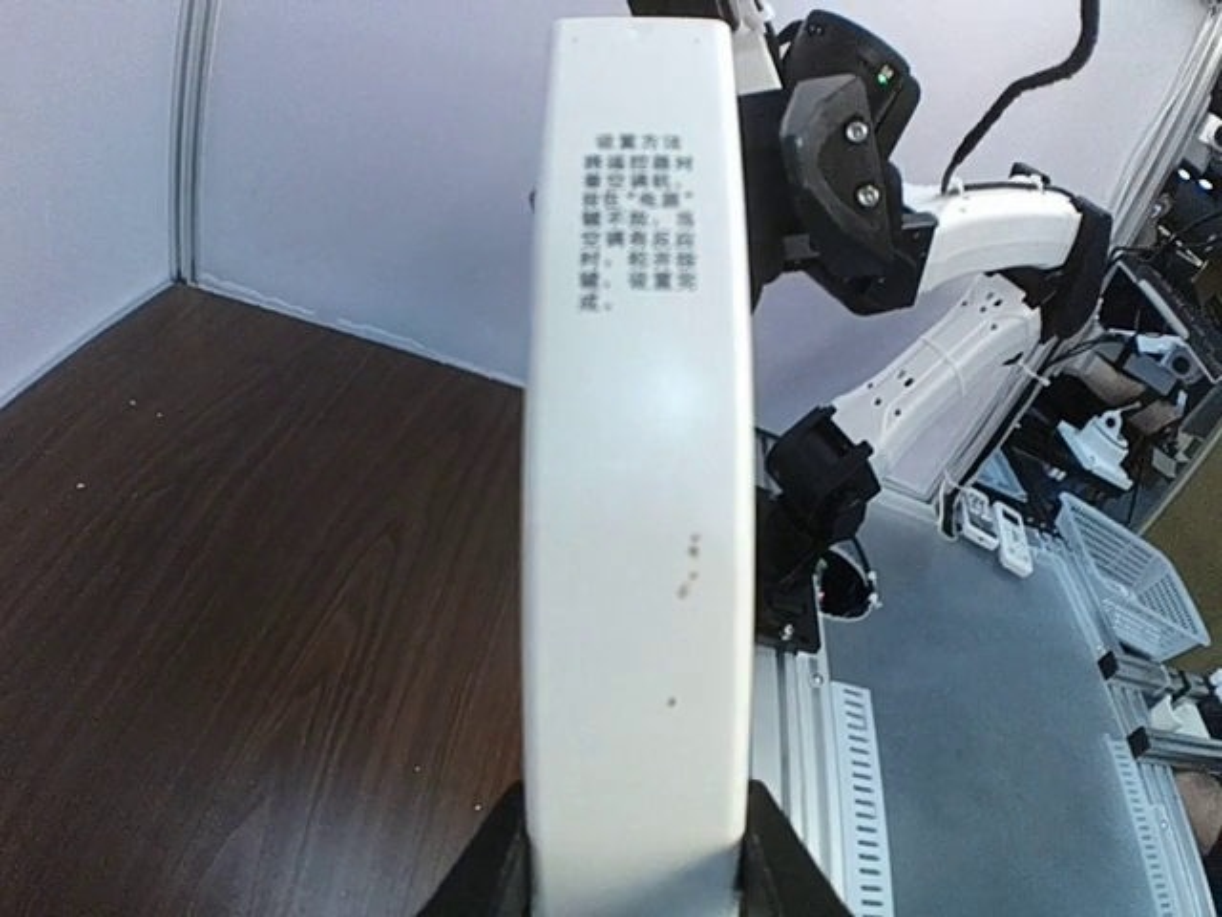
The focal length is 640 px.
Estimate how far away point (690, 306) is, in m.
0.076
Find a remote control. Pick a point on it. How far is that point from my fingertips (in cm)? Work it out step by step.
Where the fingertips would meet: pixel (634, 810), depth ≈ 9.3 cm
Remote control: pixel (638, 440), depth ≈ 7.5 cm
Forward = object depth - fingertip depth = 7.5 - 9.3 = -1.8 cm
Right of the fingertips ≈ 0.0 cm
Down from the fingertips ≈ -5.7 cm
Distance = sqrt(forward^2 + right^2 + down^2) = sqrt((-1.8)^2 + 0.0^2 + (-5.7)^2) = 6.0 cm
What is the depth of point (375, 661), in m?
0.384
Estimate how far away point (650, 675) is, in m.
0.074
